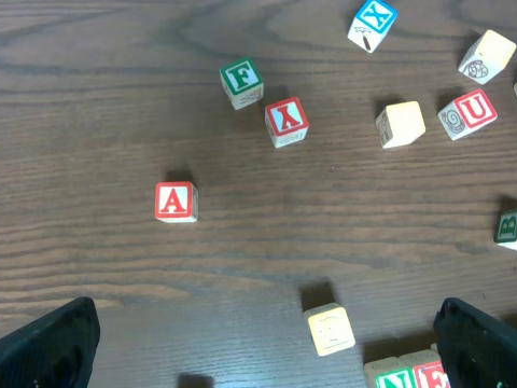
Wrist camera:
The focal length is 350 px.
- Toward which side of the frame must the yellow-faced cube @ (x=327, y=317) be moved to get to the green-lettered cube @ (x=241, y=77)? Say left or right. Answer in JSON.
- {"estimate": "left"}
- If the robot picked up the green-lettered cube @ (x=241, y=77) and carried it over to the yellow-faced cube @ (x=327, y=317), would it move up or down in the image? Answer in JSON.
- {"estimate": "down"}
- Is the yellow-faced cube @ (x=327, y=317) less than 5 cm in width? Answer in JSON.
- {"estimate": true}
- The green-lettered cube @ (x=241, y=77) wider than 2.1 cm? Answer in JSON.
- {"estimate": true}
